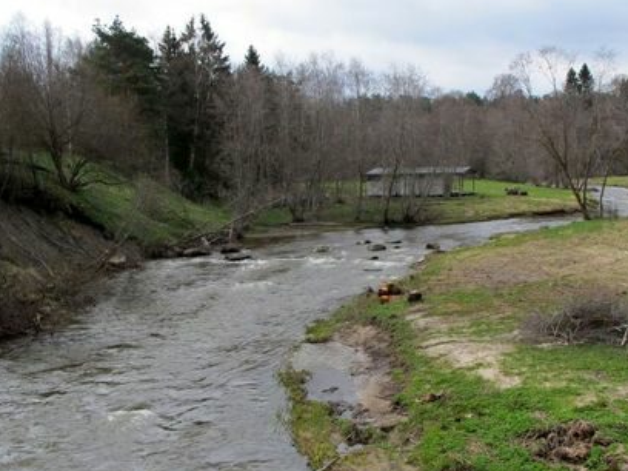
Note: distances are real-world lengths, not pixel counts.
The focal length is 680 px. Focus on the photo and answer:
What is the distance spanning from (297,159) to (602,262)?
3972 cm

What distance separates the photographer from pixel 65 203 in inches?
1478

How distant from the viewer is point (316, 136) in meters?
64.9

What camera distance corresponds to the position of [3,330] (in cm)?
2080

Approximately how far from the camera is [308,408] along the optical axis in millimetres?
13945

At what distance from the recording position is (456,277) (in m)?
26.0

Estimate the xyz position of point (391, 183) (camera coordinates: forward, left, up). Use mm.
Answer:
(61926, -7115, 4652)

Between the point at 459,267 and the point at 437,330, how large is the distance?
11.6 metres

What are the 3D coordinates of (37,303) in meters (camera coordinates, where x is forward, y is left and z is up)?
(22.53, 8.89, -2.25)

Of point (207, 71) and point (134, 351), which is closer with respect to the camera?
point (134, 351)

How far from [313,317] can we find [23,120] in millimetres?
23324

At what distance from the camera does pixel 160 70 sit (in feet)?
227

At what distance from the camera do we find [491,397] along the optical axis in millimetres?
12102

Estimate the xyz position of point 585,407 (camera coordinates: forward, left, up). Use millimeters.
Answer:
(10867, -4527, -2853)

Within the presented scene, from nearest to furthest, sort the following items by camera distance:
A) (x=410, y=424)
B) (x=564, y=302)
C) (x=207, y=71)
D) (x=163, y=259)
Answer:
(x=410, y=424) → (x=564, y=302) → (x=163, y=259) → (x=207, y=71)

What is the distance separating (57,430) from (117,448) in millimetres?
1762

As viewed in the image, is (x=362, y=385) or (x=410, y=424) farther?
(x=362, y=385)

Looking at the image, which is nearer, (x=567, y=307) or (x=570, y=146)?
(x=567, y=307)

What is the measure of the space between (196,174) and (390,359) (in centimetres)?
5391

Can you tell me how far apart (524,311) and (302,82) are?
5804cm

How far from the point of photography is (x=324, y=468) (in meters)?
11.1

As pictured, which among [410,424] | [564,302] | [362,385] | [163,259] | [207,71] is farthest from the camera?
[207,71]

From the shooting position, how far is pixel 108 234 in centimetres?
3947
